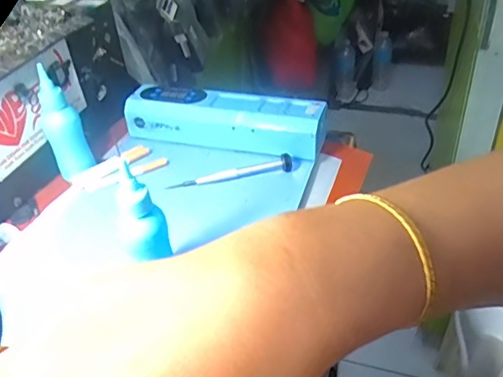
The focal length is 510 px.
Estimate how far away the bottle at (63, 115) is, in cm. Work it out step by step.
Endpoints: (37, 63), (83, 172)
True size ≈ 11.3 cm
Size in the image = √((83 - 37)² + (172 - 63)²) = 118 px
Distance from the camera = focal length · true size / size in the image = 510 · 11.3 / 118 = 48.8 cm
